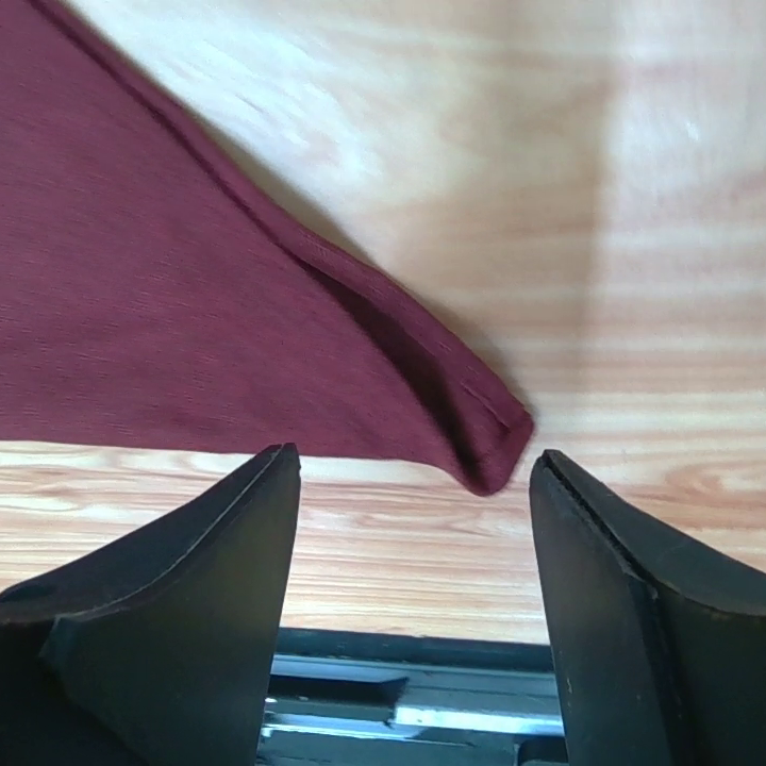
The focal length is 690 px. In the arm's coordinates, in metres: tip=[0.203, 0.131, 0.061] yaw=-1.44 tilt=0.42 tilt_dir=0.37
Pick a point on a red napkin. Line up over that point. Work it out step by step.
Red napkin: pixel (32, 278)
Where the gripper would land: (431, 364)
Offset right in the image ≈ -0.114 m
Offset up in the image ≈ 0.022 m
Image right, in the arm's axes = (cos(yaw), sin(yaw)) = (cos(-1.44), sin(-1.44)) = (0.130, -0.991)
Image up, in the arm's axes = (-sin(yaw), cos(yaw)) = (0.991, 0.130)
Move = offset right × image right + offset up × image up = -0.114 × (0.130, -0.991) + 0.022 × (0.991, 0.130) = (0.007, 0.116) m
New position = tip + move = (0.203, 0.131) + (0.007, 0.116) = (0.210, 0.247) m
Distance to move = √(0.007² + 0.116²) = 0.116 m
Lined up to begin with (within 0.02 m)? 0.116 ≥ 0.02, so no
